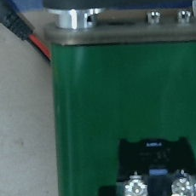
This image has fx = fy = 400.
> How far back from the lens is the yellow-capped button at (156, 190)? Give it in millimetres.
135 millimetres
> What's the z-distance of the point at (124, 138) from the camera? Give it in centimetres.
18.0 centimetres
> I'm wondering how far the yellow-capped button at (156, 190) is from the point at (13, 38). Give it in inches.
5.2 inches
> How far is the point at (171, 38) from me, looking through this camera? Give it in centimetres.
16.6 centimetres
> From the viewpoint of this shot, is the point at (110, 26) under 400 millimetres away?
Yes
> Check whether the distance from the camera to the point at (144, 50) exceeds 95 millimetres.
Yes
